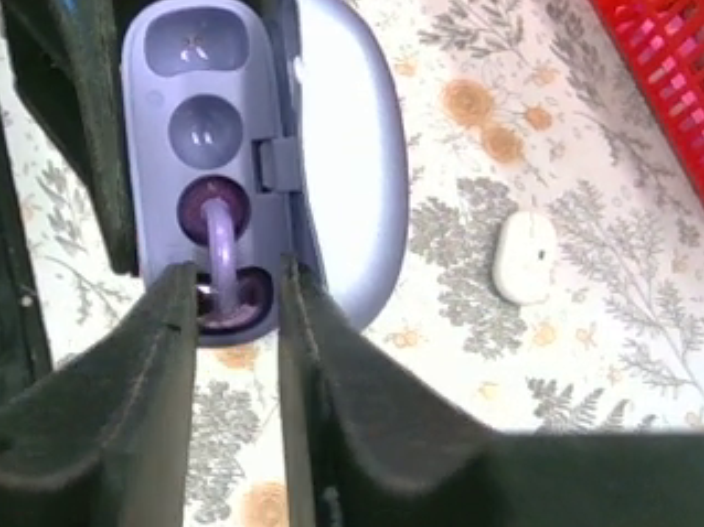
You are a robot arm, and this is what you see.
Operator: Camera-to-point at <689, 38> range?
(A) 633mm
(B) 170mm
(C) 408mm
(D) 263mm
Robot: A
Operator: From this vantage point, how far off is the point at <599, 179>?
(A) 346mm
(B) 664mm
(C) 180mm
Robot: B
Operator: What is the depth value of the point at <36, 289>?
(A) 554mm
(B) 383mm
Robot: A
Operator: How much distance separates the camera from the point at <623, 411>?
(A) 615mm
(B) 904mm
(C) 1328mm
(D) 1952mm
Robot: A
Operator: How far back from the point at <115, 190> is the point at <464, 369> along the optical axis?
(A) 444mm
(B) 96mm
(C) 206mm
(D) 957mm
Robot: A
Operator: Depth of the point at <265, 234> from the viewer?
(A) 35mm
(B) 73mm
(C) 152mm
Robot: C
